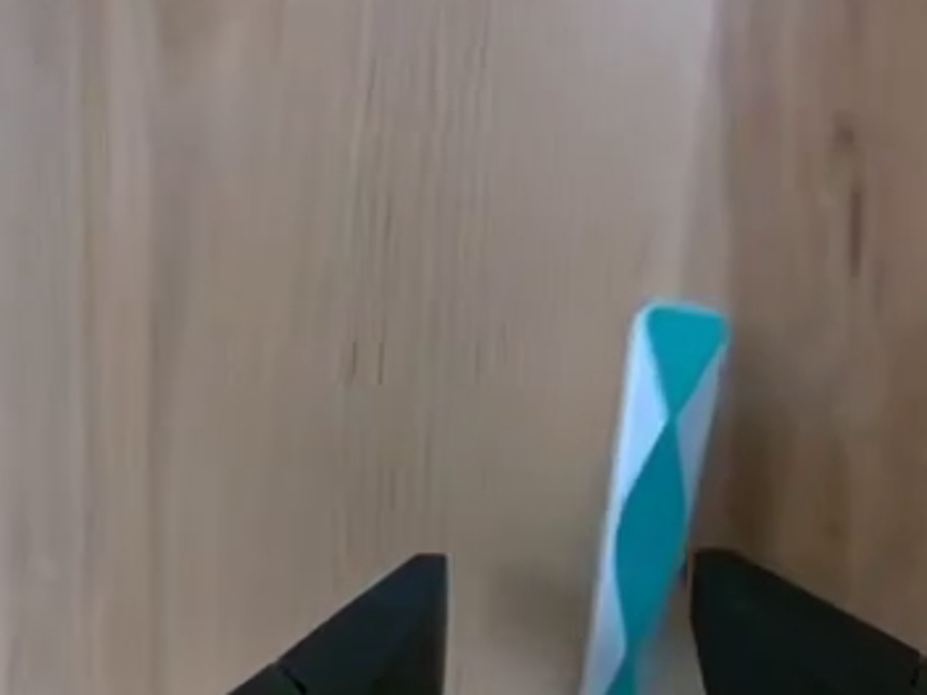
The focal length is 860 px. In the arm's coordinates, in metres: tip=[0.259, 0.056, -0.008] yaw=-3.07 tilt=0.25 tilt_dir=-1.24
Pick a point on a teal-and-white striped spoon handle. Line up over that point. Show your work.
Teal-and-white striped spoon handle: at (643, 556)
Where the gripper would land: (582, 593)
Gap right in the picture ≈ 0.007 m
Gap up in the picture ≈ 0.006 m
Picture right, in the arm's axes = (cos(yaw), sin(yaw)) = (cos(-3.07), sin(-3.07)) = (-0.997, -0.072)
Picture up, in the arm's axes = (-sin(yaw), cos(yaw)) = (0.072, -0.997)
Move = gap right × picture right + gap up × picture up = 0.007 × (-0.997, -0.072) + 0.006 × (0.072, -0.997) = (-0.007, -0.006) m
Target = tip + move = (0.259, 0.056) + (-0.007, -0.006) = (0.252, 0.050) m
Length of the move = √((-0.007)² + (-0.006)²) = 0.009 m
Already lined up (within 0.02 m)? 0.009 < 0.02, so yes
